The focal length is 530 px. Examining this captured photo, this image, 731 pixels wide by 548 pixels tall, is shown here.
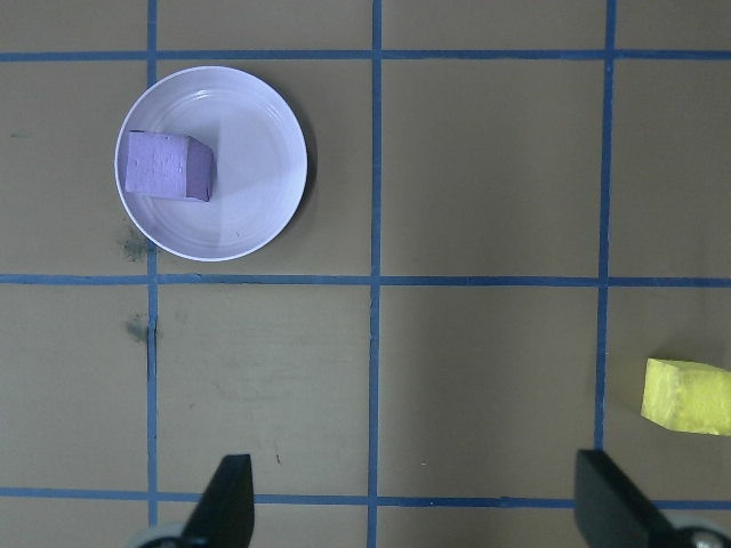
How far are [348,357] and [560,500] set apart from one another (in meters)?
0.272

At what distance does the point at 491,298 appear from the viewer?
559 mm

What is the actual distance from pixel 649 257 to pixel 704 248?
0.190ft

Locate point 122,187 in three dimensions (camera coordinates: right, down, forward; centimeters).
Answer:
(-25.7, -8.6, 54.3)

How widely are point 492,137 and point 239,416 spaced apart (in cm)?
40.2

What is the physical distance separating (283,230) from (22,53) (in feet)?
1.125

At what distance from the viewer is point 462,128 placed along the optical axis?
556mm

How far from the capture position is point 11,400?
0.577 meters

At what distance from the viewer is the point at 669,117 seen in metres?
0.549

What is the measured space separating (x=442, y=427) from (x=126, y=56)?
1.712ft

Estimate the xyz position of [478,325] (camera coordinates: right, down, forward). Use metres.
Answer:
(0.112, 0.059, 0.560)

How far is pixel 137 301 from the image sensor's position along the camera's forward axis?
0.570 m

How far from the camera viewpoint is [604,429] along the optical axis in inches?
22.01

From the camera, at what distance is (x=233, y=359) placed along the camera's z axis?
569mm

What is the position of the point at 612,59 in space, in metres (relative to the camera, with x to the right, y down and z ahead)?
(0.251, -0.220, 0.550)

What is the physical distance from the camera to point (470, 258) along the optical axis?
0.559 metres

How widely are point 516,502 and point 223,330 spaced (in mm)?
365

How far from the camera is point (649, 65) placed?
54.8 cm
